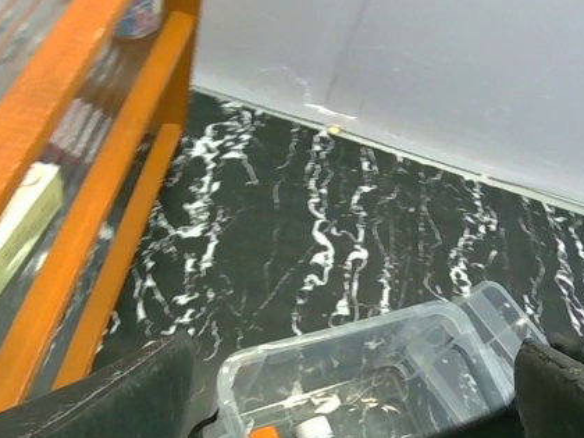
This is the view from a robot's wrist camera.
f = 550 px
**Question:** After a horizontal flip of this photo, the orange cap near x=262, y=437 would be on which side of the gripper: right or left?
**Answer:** right

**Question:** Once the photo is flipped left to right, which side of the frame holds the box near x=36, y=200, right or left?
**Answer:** right

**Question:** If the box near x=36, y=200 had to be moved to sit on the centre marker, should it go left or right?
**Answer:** right

